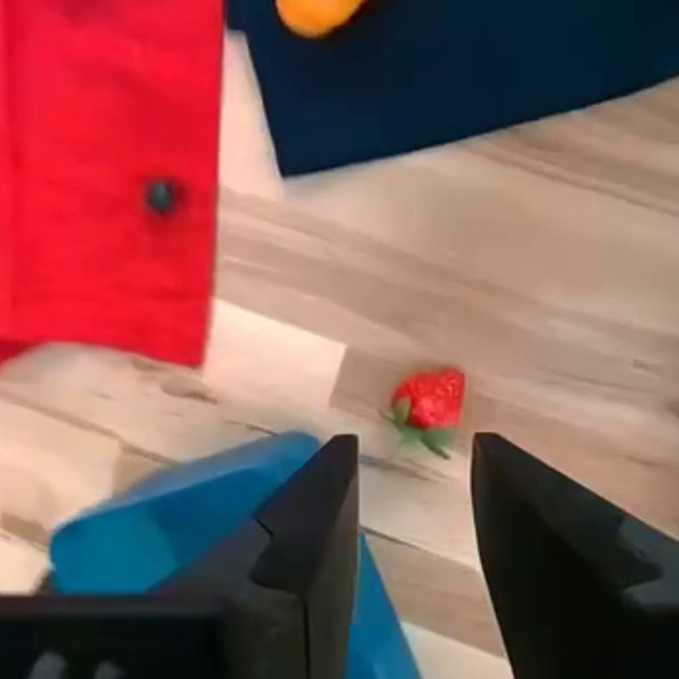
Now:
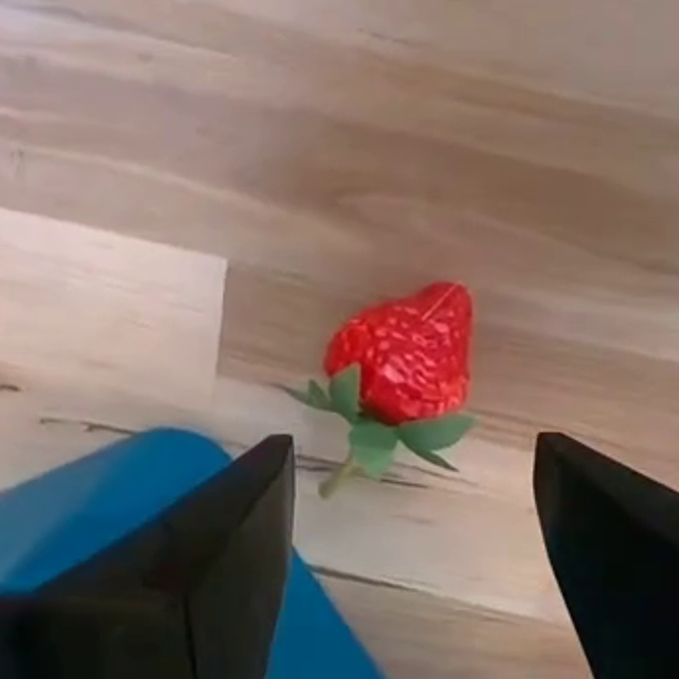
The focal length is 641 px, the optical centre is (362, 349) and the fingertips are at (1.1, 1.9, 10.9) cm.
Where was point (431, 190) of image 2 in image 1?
[449, 324]
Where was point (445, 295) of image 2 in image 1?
[451, 373]
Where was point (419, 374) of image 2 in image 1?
[437, 406]
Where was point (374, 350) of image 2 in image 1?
[417, 393]
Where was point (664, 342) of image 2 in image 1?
[553, 408]
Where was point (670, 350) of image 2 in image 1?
[556, 413]
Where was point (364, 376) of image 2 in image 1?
[411, 404]
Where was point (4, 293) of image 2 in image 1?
[226, 349]
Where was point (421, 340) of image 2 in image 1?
[439, 391]
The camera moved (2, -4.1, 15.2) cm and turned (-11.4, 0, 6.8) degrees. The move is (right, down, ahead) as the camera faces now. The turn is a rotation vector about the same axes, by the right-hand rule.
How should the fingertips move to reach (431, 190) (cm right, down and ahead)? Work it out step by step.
In image 1: (449, 324)
Lens distortion: small
With the camera's turn undone = (449, 324) rotated by (11.4, 0, -6.8) degrees = (440, 183)
Disparity in x = 440 - 431 = 9 px, too small to triangulate
Estimated depth: about 13.9 cm
Right of the camera = (x - centre x) * depth / focal length = (431 - 362) * 13.9 / 641 = 1.5 cm
Down from the camera = (y - centre y) * depth / focal length = (190 - 349) * 13.9 / 641 = -3.4 cm
From the fingertips = (right, down, depth) - fingertips = (1.5, -3.4, 13.9) - (1.1, 1.9, 10.9) = (0.4, -5.3, 3.0) cm
Is that point where the fingertips would close? no
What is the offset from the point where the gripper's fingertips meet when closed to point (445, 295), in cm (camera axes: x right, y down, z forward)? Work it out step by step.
In image 1: (451, 373)
Lens distortion: small
With the camera's turn undone = (451, 373) rotated by (11.4, 0, -6.8) degrees = (447, 234)
Disparity in y = 234 - 295 = -61 px
Pixels from centre = 234 - 349 = -115 px
Depth = (focal length * move down - pixels from centre * move ahead) / disparity = (641 * (-4.1) - (-115) * 15.2) / (-61) = (-2628.1 - (-1748)) / (-61) = -880.1 / (-61) = 14.4 cm
Right of the camera = (x - centre x) * depth / focal length = (445 - 362) * 14.4 / 641 = 1.9 cm
Down from the camera = (y - centre y) * depth / focal length = (295 - 349) * 14.4 / 641 = -1.2 cm
From the fingertips = (right, down, depth) - fingertips = (1.9, -1.2, 14.4) - (1.1, 1.9, 10.9) = (0.8, -3.1, 3.5) cm
Is that point where the fingertips would close? no
